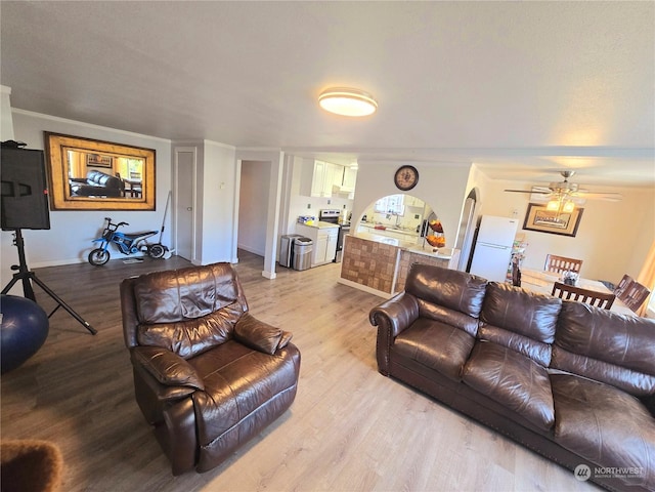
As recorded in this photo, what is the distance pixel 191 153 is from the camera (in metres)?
4.77

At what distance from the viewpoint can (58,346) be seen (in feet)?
7.87

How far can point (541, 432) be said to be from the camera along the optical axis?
1744 mm

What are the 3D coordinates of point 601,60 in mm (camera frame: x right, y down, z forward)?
(1169, -789, 1122)

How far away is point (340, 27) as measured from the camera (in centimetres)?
108

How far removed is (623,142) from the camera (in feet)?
7.14

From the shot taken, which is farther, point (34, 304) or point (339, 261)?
point (339, 261)

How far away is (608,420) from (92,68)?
404 cm

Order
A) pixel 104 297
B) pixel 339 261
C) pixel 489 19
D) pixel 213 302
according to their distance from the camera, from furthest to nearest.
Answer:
pixel 339 261
pixel 104 297
pixel 213 302
pixel 489 19

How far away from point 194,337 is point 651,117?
3303 mm

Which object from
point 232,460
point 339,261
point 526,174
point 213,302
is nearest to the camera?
point 232,460

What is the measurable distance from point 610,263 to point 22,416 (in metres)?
7.91

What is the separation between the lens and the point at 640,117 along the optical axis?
164 centimetres

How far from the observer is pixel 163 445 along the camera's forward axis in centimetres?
155

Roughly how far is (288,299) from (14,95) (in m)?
3.76

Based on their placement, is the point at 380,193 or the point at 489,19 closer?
the point at 489,19

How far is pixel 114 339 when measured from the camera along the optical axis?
2.59 meters

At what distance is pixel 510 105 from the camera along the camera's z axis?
167 centimetres

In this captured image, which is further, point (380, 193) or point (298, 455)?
point (380, 193)

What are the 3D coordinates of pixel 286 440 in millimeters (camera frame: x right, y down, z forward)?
(-278, 1302, 1764)

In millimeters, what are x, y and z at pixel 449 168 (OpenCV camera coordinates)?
(1791, -1131, 3848)

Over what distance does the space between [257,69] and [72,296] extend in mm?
3724

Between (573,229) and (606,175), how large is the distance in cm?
178
